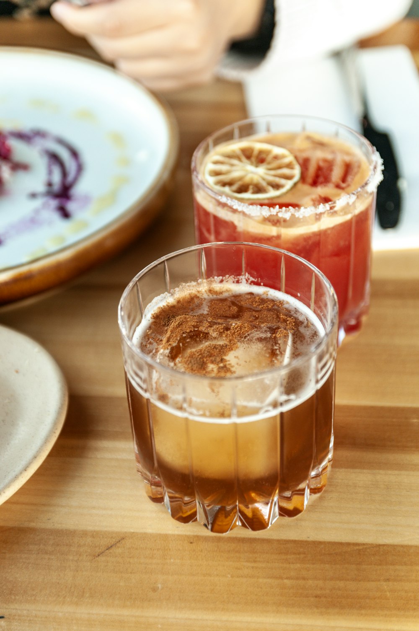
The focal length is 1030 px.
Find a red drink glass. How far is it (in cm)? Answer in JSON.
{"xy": [301, 208], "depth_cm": 45.0}
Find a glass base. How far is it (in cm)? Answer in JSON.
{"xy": [236, 511], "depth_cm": 41.6}
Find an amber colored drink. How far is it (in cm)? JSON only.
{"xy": [231, 387], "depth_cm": 37.6}
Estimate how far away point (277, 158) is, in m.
0.495
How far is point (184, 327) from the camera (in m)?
0.415
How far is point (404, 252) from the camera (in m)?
0.545
